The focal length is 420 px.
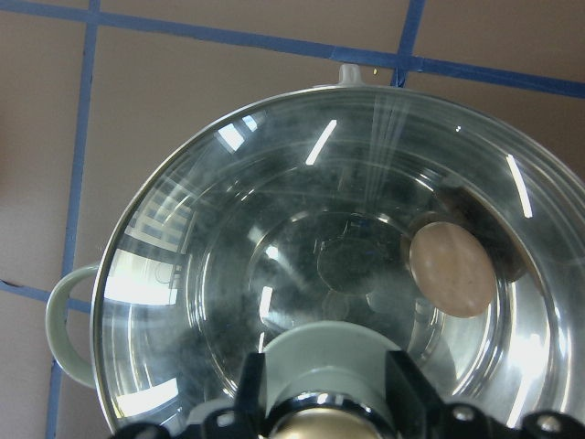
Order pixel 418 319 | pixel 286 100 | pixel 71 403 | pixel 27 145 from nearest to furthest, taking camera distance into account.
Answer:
pixel 286 100 < pixel 418 319 < pixel 27 145 < pixel 71 403

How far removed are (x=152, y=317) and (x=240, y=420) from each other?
131 mm

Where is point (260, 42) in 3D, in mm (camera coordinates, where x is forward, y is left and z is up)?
(311, 27, 128)

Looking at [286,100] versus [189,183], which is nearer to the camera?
[286,100]

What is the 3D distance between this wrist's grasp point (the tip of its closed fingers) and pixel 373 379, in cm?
2.4

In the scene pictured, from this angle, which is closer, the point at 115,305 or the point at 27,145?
the point at 115,305

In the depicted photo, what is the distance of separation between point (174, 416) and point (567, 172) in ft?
0.737

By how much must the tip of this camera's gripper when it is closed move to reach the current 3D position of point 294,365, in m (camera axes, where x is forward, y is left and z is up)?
(-0.014, 0.012, 0.009)

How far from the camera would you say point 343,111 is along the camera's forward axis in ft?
0.645

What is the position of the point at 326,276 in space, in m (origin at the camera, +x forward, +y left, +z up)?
(0.278, -0.019, -0.039)

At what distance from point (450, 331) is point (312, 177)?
0.130 m

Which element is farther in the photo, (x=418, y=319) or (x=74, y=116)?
(x=74, y=116)

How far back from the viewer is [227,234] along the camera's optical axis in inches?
9.91

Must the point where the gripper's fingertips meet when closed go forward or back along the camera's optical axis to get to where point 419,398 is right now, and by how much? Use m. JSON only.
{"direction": "back", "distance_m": 0.038}

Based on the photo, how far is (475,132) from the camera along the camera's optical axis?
7.32 inches

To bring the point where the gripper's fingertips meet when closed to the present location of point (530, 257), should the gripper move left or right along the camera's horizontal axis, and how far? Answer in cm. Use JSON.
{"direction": "right", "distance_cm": 10.2}

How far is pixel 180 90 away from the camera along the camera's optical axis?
326 mm

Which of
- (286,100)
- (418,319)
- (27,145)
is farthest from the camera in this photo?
(27,145)

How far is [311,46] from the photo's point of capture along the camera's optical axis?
305 millimetres

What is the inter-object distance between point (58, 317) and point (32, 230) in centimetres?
17.1

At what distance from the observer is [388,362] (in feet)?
0.489

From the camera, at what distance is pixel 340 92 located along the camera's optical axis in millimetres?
186

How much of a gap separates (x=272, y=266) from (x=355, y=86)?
0.135 meters

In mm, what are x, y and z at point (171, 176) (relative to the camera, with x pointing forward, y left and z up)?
(197, 59, 19)

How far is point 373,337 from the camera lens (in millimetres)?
151

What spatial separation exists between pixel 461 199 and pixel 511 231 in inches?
1.17

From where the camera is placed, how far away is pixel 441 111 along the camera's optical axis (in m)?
0.184
